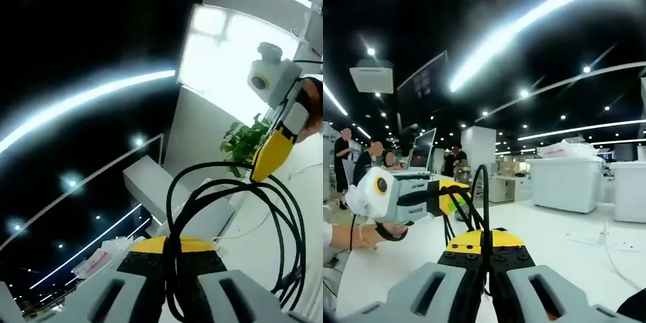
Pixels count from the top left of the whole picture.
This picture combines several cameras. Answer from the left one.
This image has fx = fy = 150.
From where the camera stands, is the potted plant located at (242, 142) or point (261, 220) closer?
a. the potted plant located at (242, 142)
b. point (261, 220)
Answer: b
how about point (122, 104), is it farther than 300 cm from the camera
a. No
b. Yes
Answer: a
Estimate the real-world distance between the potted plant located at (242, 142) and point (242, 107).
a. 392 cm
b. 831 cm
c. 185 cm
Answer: c
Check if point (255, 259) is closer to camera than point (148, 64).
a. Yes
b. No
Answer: a
